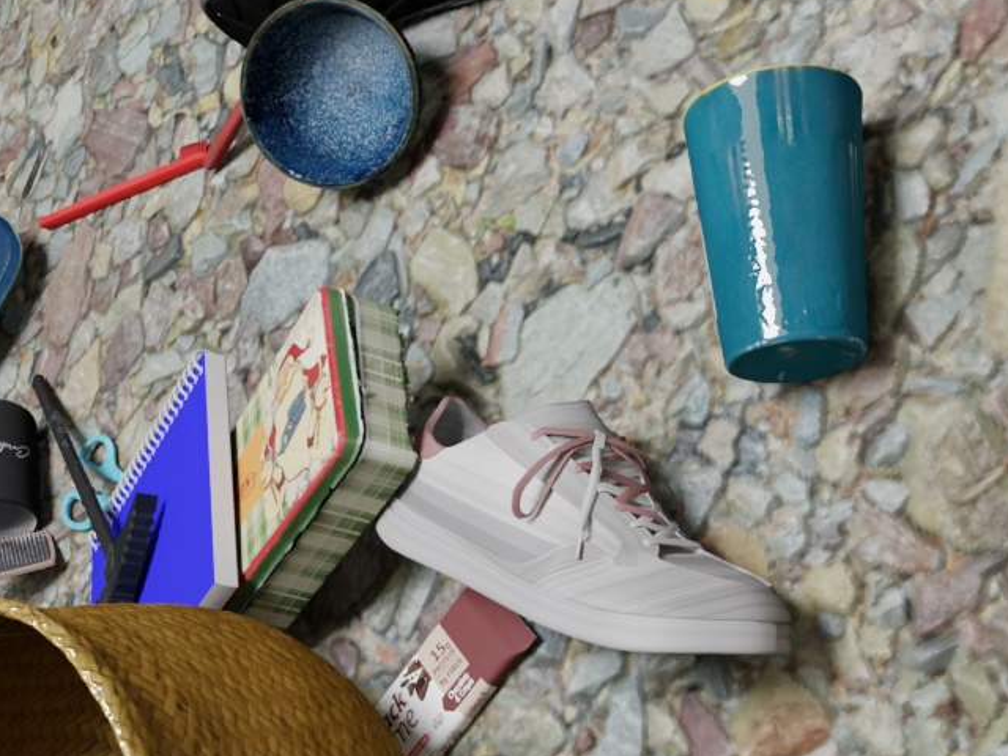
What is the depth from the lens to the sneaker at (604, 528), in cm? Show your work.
Edge pixels: (421, 439), (790, 630)
Physical span across the line of sight ≈ 18.9 cm
Apparent span = √((790 - 421)² + (630 - 439)²) = 416 px
Focal length ≈ 1450 px
Distance from the camera = focal length × physical span / apparent span = 1450 × 18.9 / 416 = 65.9 cm
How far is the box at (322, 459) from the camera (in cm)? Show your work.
Edge pixels: (396, 318), (229, 607)
Physical span across the line of sight ≈ 18.2 cm
Apparent span = √((396 - 229)² + (607 - 318)²) = 334 px
Distance from the camera = focal length × physical span / apparent span = 1450 × 18.2 / 334 = 79.0 cm
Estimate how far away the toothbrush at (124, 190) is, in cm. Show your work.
Edge pixels: (40, 228), (208, 144)
Physical span across the line of sight ≈ 14.5 cm
Apparent span = √((208 - 40)² + (228 - 144)²) = 188 px
Distance from the camera = focal length × physical span / apparent span = 1450 × 14.5 / 188 = 111.8 cm
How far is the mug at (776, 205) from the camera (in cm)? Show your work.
Edge pixels: (770, 66), (788, 382)
Physical span across the line of sight ≈ 13.9 cm
Apparent span = √((788 - 770)² + (382 - 66)²) = 317 px
Distance from the camera = focal length × physical span / apparent span = 1450 × 13.9 / 317 = 63.6 cm
